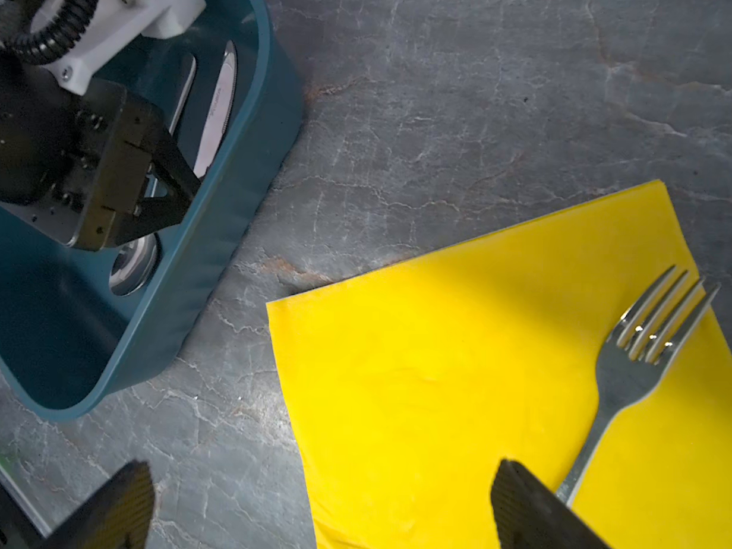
Q1. Told to pick the object farther left in the photo, which should the robot choose: the knife @ (221,97) or the silver fork @ (633,368)?
A1. the knife

Q2. Which direction in the picture, left or right, would the knife @ (221,97) travel if it were pushed directly away from the gripper?
A2. left

Q3. Keeping the spoon @ (132,267) visible while masking the silver fork @ (633,368), from which side of the image should a card slide in: left or right?
A3. right

